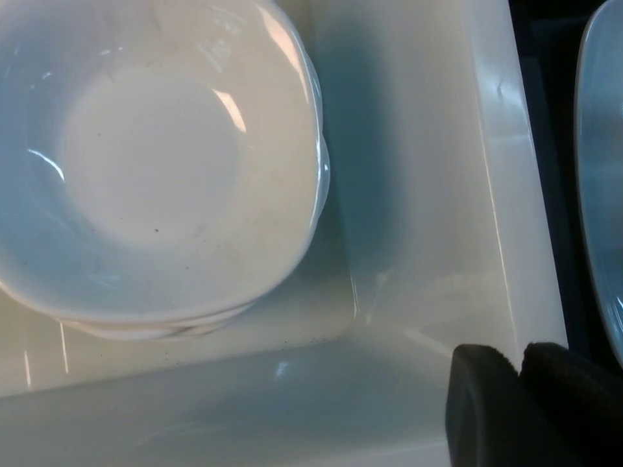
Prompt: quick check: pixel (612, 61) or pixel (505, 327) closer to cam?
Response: pixel (505, 327)

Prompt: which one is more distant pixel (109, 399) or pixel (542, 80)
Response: pixel (542, 80)

